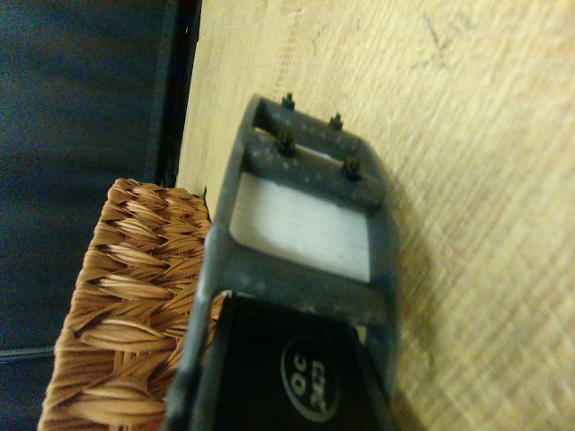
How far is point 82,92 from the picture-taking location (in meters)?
0.437

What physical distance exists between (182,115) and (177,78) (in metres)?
0.060

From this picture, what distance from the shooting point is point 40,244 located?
46.8 cm

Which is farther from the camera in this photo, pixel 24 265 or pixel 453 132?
pixel 24 265

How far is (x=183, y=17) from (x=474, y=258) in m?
0.540

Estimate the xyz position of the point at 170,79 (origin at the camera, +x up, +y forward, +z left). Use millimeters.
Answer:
(200, 475, 157)

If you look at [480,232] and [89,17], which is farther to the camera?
[89,17]

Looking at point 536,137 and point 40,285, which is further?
point 40,285

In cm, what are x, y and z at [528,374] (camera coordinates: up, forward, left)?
(-2.6, 4.1, -4.0)

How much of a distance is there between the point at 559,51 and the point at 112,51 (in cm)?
52.5

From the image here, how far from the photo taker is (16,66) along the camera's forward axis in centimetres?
40.1

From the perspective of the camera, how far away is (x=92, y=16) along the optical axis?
0.419 metres

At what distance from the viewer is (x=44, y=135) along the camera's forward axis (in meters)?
0.433

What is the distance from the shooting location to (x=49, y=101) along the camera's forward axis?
425 mm

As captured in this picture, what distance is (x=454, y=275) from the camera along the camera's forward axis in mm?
53

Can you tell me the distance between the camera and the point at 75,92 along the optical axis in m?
0.433

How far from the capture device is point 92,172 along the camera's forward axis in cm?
46.9

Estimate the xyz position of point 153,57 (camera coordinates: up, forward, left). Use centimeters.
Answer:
(23.0, 46.0, 17.9)

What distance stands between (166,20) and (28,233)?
404 millimetres

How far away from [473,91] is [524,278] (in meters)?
0.035

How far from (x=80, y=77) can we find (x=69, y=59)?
0.086 feet
